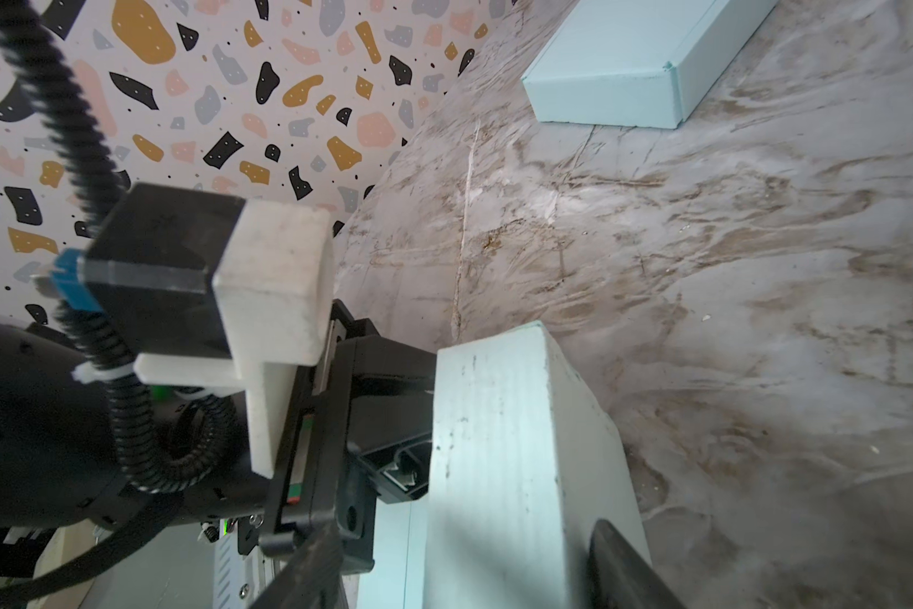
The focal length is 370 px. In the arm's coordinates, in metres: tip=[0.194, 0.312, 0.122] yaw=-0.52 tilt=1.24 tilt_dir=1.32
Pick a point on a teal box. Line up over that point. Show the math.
Teal box: pixel (633, 59)
Where the gripper would land: (478, 547)
Gap right in the picture ≈ 0.105 m
Gap up in the picture ≈ 0.273 m
Picture right, in the arm's axes = (cos(yaw), sin(yaw)) = (cos(-0.52), sin(-0.52)) = (0.868, -0.497)
Picture up, in the arm's axes = (-sin(yaw), cos(yaw)) = (0.497, 0.868)
Move = gap right · picture right + gap up · picture up = 0.105 · (0.868, -0.497) + 0.273 · (0.497, 0.868) = (0.227, 0.185) m
Goal = tip + move = (0.194, 0.312) + (0.227, 0.185) = (0.421, 0.497) m
Distance to move = √(0.227² + 0.185²) = 0.293 m
Already lined up (within 0.02 m)? 0.293 ≥ 0.02, so no
